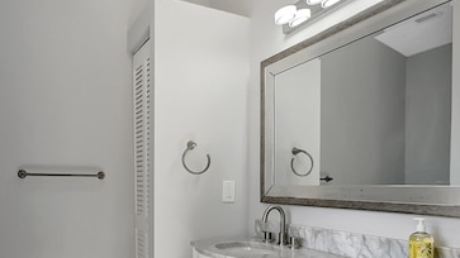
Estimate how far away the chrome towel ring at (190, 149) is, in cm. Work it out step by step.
Edges: (183, 150), (207, 170)
Physical span ≈ 17.3 cm
Apparent span = √((207 − 183)² + (170 − 150)²) = 31 px
Focal length ≈ 380 px
Depth = focal length × physical span ÷ apparent span = 380 × 17.3 ÷ 31 = 212.1 cm
